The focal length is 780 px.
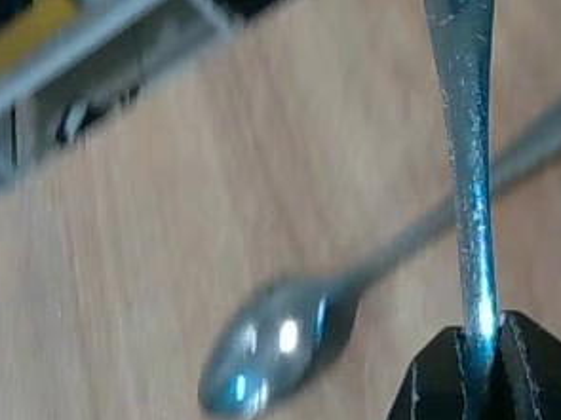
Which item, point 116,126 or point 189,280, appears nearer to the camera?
point 189,280

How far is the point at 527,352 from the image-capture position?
8.7cm

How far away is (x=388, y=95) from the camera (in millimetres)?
300

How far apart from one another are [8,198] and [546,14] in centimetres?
27.6

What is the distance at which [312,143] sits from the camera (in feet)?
1.02

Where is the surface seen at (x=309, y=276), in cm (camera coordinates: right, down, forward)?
(1.1, 2.4, 28.2)

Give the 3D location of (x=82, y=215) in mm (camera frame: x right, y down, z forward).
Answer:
(-88, 3, 370)

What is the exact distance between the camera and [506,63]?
276 mm

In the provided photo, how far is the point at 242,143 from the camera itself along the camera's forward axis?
1.095 feet

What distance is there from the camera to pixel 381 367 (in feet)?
0.82

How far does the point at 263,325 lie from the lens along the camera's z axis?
0.874 ft

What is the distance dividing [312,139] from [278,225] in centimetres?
3.8

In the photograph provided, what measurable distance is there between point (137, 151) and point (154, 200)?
33mm

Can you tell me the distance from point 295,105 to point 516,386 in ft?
0.83

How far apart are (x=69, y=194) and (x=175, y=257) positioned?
0.274ft

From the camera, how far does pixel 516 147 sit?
25.2 cm

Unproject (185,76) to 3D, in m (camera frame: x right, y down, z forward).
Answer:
(-0.043, -0.062, 0.373)

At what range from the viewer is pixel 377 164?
289 mm

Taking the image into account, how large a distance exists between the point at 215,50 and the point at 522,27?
5.87 inches
